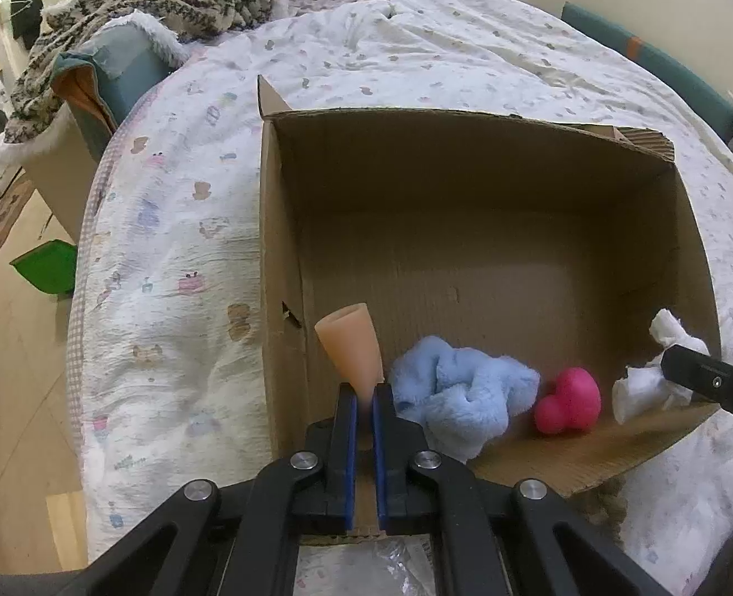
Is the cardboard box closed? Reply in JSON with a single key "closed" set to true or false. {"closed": false}
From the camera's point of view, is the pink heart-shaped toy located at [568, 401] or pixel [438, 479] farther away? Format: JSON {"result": "pink heart-shaped toy located at [568, 401]"}
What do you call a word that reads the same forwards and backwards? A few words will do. A palindrome
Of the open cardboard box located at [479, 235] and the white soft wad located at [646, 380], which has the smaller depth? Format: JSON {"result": "white soft wad"}
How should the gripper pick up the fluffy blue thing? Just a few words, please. Pinch a raised fold gently
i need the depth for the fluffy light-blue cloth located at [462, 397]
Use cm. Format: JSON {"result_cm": 14.1}
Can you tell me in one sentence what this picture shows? A black gripper reaches into an open cardboard box holding a peach-coloured tapered object, a fluffy light-blue cloth, a bright pink rounded object and something white and crumpled, all on a white patterned bedspread.
